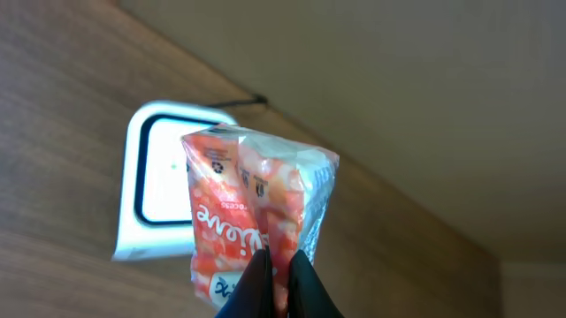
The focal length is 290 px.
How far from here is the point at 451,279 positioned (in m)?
0.522

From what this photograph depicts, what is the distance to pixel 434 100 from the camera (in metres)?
0.299

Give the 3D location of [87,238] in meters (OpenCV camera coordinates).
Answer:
(-0.160, 0.067, 0.237)

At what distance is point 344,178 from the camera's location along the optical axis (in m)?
0.431

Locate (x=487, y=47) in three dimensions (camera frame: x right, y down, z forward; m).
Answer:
(0.172, -0.092, 0.235)

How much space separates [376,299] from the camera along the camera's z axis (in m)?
0.405

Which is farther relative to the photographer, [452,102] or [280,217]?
[452,102]

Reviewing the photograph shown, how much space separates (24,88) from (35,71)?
18 mm

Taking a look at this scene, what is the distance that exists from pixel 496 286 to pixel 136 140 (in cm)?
75.7

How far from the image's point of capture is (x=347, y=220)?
0.412m

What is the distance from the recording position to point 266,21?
27.3 centimetres

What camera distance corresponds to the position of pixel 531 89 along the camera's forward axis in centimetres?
25.8

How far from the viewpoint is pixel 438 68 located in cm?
26.5

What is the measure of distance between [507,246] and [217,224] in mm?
682

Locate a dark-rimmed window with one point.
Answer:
[159,180]

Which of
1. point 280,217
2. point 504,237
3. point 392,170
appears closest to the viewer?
point 280,217

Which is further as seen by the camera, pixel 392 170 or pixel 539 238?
pixel 539 238

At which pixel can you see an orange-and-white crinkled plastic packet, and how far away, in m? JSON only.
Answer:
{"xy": [256, 194], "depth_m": 0.097}

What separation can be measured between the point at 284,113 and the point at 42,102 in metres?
0.257
